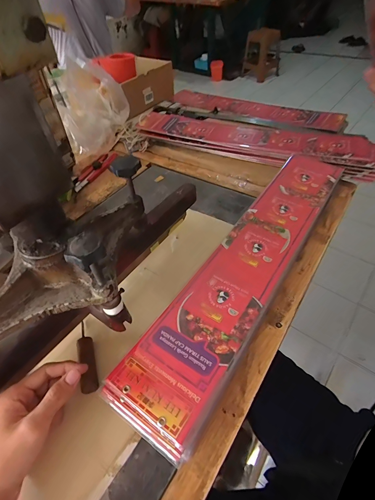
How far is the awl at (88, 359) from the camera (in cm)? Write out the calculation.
Edges: (82, 320), (90, 393)
Real size across the line of sight ≈ 9.4 cm
Apparent size = √((90 - 82)² + (393 - 320)²) = 73 px
Focal length ≈ 280 px
Depth = focal length × real size / apparent size = 280 × 9.4 / 73 = 36.1 cm
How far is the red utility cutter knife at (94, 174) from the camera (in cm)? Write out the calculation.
Edges: (73, 189), (116, 153)
Real size across the line of sight ≈ 13.5 cm
Apparent size = √((116 - 73)² + (189 - 153)²) = 56 px
Depth = focal length × real size / apparent size = 280 × 13.5 / 56 = 67.5 cm
